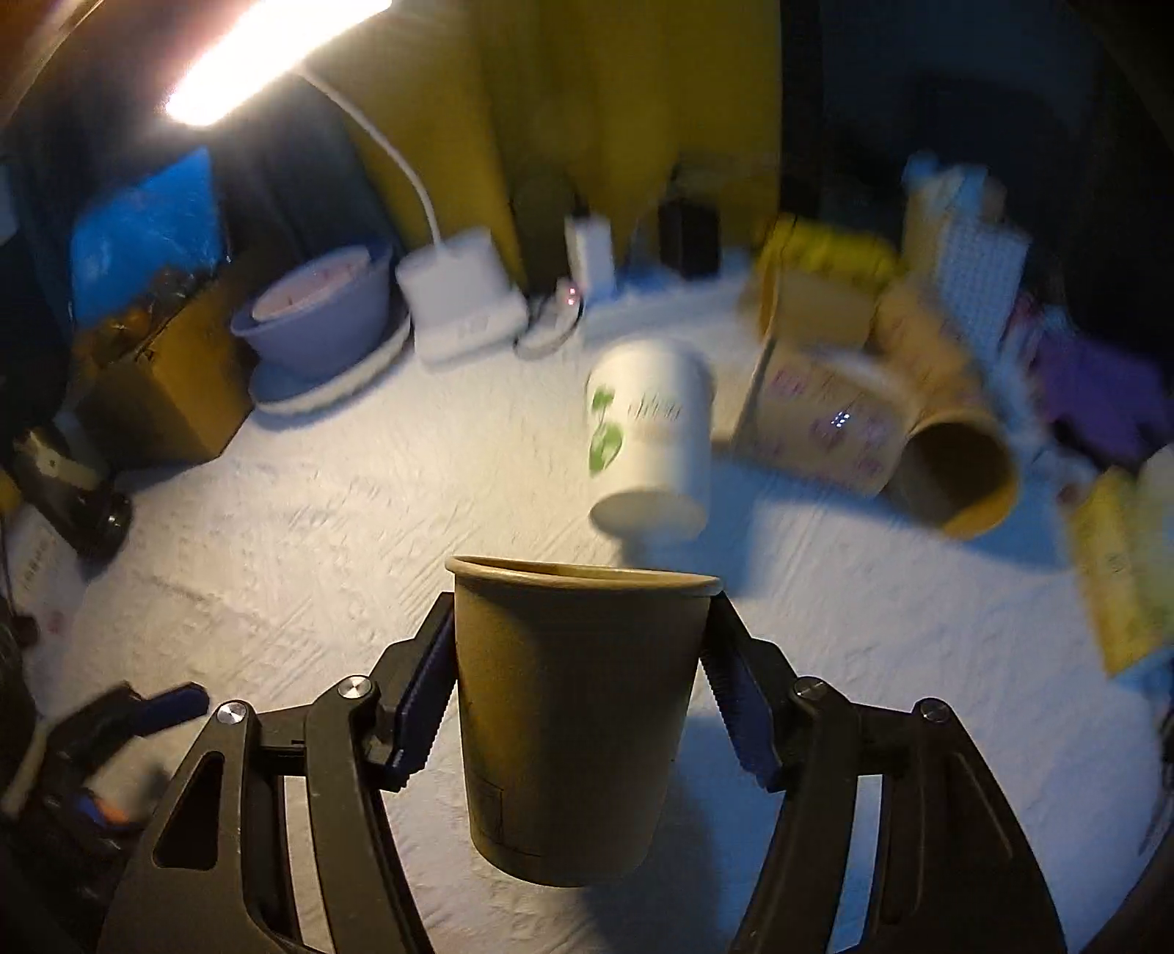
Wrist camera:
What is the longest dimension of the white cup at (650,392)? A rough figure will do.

About 0.10 metres

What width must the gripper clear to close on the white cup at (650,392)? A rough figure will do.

About 0.05 metres

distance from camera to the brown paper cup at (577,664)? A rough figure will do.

About 0.08 metres

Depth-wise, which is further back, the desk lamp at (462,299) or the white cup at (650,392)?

The desk lamp

